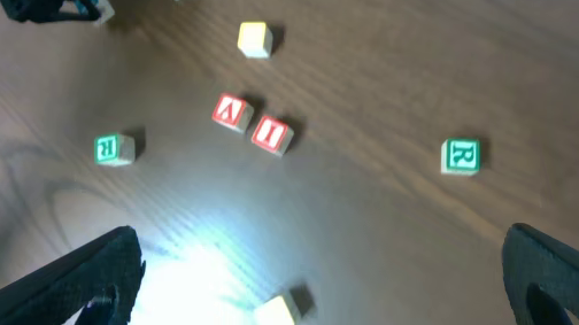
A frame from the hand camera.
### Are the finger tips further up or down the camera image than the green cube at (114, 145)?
down

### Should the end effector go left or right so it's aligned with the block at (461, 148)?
right

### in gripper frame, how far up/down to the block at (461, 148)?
3.9 in down

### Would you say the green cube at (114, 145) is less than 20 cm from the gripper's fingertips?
no

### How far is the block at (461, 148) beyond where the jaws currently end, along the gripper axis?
9.3 in

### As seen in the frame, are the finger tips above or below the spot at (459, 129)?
below

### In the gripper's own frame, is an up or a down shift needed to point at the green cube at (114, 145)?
down

